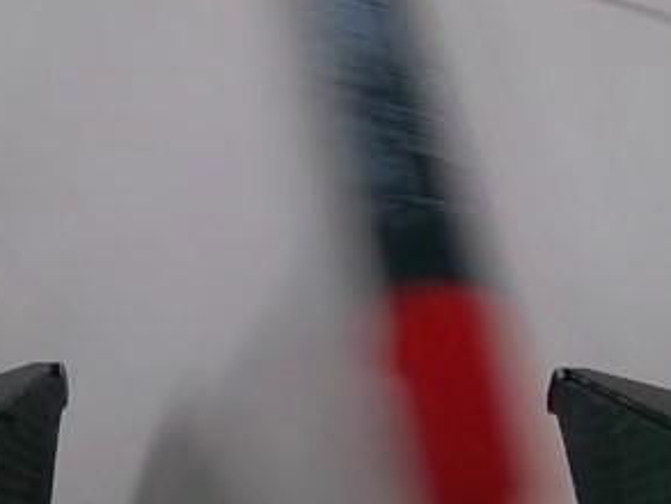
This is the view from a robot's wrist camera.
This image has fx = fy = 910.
Looking at the spot at column 447, row 221 and the spot at column 468, row 422, what sits nearer the lens is the spot at column 468, row 422.
The distance between the lens and the marker at column 408, row 266 is 13.8 centimeters.
Between the spot at column 367, row 342 and the spot at column 401, row 49, the object deeper in the scene is the spot at column 401, row 49.
As the crow flies, the spot at column 241, row 443 to the marker at column 408, row 266 is 3.8 centimeters.
In camera coordinates, the spot at column 241, row 443 has a depth of 11.9 centimeters.
Of the spot at column 374, row 44 and the spot at column 658, row 438, the one in front from the camera's view is the spot at column 658, row 438.
